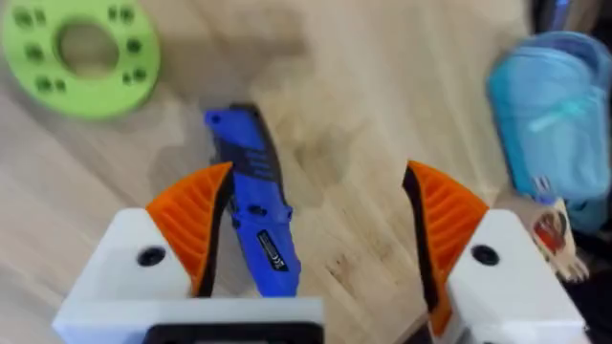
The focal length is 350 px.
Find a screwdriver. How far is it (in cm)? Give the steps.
Pixel: (254, 215)
Edge pixels: (232, 208), (282, 195)
Size in the image = sqrt((282 - 232)**2 + (208 - 195)**2) = 52 px
True size ~ 4.5 cm
Distance = focal length * true size / size in the image = 350 * 4.5 / 52 = 30.3 cm
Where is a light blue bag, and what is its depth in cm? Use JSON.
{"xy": [549, 114], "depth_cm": 38.3}
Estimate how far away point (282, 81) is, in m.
0.319
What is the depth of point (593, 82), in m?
0.367
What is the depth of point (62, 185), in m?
0.272
